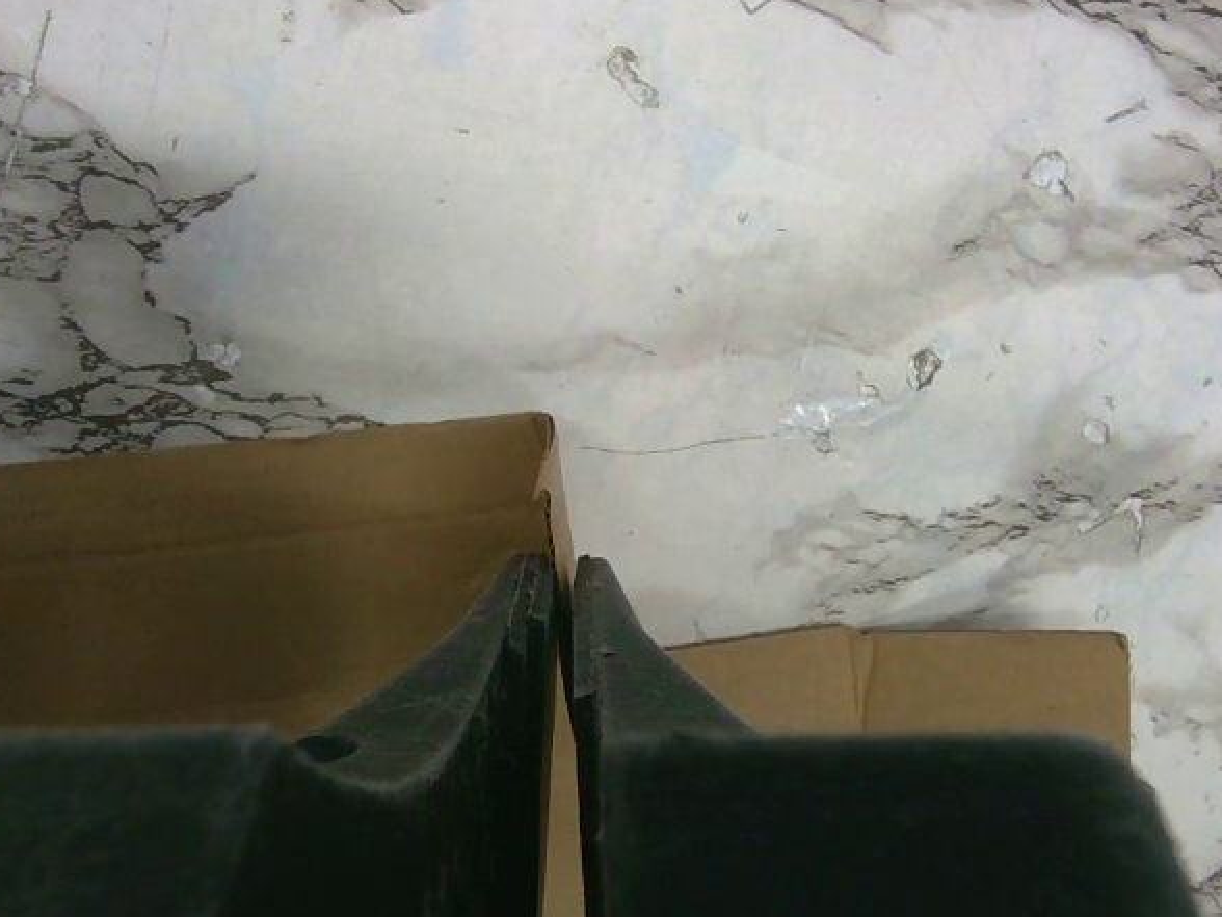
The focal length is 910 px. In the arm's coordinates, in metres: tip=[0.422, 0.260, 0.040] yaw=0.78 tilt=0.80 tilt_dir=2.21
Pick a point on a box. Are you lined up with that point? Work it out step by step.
Box: pixel (109, 577)
Where the gripper would land if it went straight down: (551, 553)
Error right in the image ≈ -0.077 m
Error up in the image ≈ -0.001 m
Image right, in the arm's axes = (cos(yaw), sin(yaw)) = (cos(0.78), sin(0.78)) = (0.711, 0.703)
Image up, in the arm's axes = (-sin(yaw), cos(yaw)) = (-0.703, 0.711)
Move = error right * image right + error up * image up = -0.077 * (0.711, 0.703) + (-0.001) * (-0.703, 0.711) = (-0.054, -0.055) m
Goal = tip + move = (0.422, 0.260) + (-0.054, -0.055) = (0.368, 0.205) m
Length of the move = sqrt((-0.054)^2 + (-0.055)^2) = 0.077 m
Lined up (within 0.02 m)? 0.077 >= 0.02, so no
